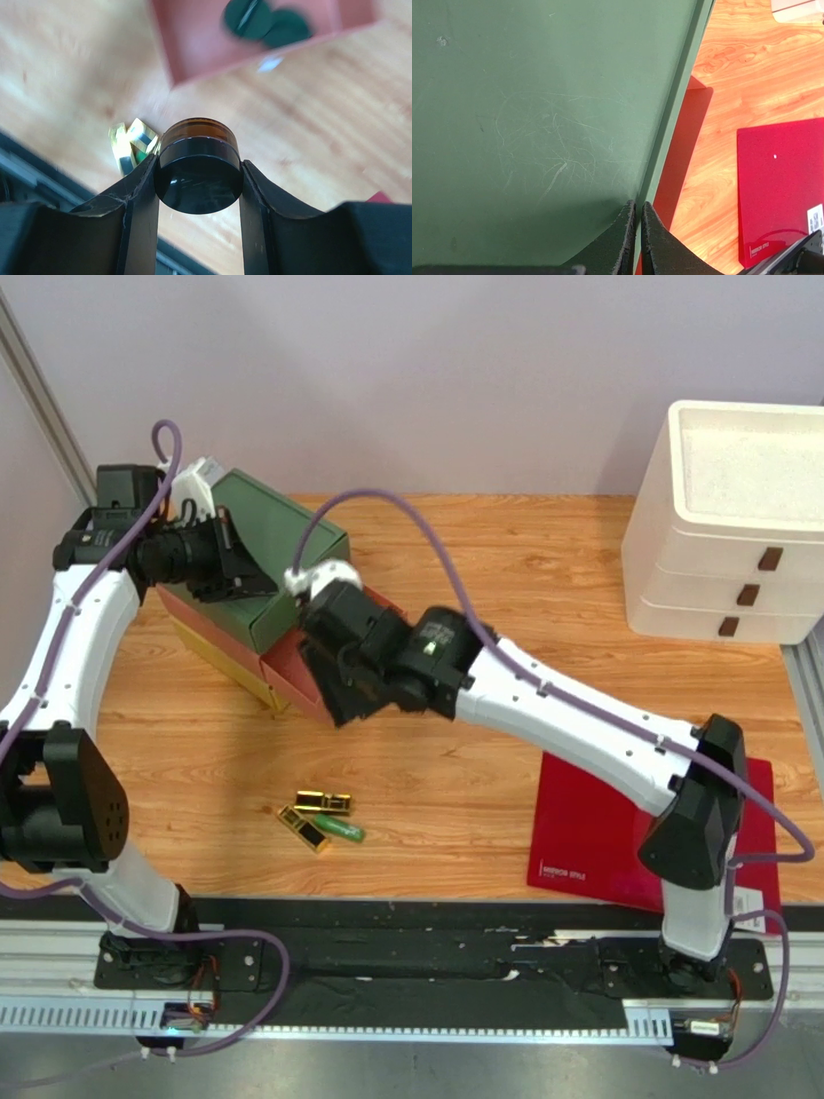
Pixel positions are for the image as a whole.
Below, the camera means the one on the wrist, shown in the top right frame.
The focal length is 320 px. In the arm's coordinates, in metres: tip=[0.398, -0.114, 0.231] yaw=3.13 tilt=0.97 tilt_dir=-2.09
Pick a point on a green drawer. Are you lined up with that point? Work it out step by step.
Green drawer: pixel (488, 119)
Spot straight below the gripper: (629, 206)
Offset right in the image ≈ -0.061 m
Offset up in the image ≈ 0.038 m
Image right, in the arm's axes = (cos(yaw), sin(yaw)) = (cos(3.13), sin(3.13)) = (-1.000, 0.012)
Image up, in the arm's axes = (-sin(yaw), cos(yaw)) = (-0.012, -1.000)
Move = offset right · image right + offset up · image up = -0.061 · (-1.000, 0.012) + 0.038 · (-0.012, -1.000) = (0.061, -0.039) m
New position = tip + move = (0.398, -0.114) + (0.061, -0.039) = (0.459, -0.153) m
Length of the move = √(0.061² + (-0.039)²) = 0.072 m
Lined up (within 0.02 m)? 0.072 ≥ 0.02, so no
